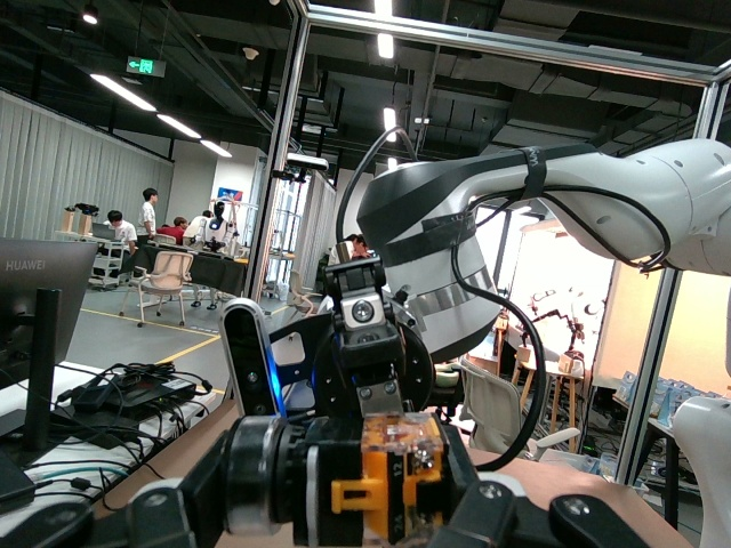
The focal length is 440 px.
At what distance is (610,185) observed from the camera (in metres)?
0.429

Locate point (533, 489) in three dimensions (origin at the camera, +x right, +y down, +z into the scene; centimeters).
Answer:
(42.9, 54.8, 114.5)

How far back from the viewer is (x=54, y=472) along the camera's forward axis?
84.1 centimetres

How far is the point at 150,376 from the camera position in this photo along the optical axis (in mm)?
1272

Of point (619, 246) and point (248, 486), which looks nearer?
point (248, 486)

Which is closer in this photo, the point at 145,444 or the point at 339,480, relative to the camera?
the point at 339,480

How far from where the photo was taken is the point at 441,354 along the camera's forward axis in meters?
0.396

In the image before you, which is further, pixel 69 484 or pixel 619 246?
pixel 69 484

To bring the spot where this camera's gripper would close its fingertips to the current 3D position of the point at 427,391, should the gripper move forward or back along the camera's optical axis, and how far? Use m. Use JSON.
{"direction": "forward", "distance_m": 0.093}

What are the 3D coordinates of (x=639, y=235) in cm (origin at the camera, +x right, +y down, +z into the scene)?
(26.9, -4.3, 43.7)

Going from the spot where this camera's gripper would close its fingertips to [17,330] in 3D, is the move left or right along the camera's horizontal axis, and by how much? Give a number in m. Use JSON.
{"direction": "left", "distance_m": 0.704}

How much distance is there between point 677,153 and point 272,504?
0.510 m

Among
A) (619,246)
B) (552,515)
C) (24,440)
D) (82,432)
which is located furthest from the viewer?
(82,432)

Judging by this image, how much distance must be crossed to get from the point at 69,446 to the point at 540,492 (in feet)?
3.651

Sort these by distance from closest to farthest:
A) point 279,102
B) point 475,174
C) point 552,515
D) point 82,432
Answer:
1. point 552,515
2. point 475,174
3. point 82,432
4. point 279,102

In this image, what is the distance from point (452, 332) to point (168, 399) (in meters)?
1.074

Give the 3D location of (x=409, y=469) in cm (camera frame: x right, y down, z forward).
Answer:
(1.1, 5.3, 12.3)

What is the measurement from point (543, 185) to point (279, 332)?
0.299 meters

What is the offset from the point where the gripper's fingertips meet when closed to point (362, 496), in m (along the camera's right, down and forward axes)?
(0.009, -0.002, -0.042)

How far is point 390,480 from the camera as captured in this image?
12.2 cm

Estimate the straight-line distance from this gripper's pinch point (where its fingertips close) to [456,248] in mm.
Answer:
266

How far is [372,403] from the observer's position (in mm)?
216

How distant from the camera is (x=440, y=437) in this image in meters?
0.136

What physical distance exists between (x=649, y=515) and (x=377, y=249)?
1.187 meters

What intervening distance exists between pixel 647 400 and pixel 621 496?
0.952 ft

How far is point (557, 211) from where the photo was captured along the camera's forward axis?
474 millimetres

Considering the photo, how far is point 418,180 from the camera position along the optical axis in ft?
1.332
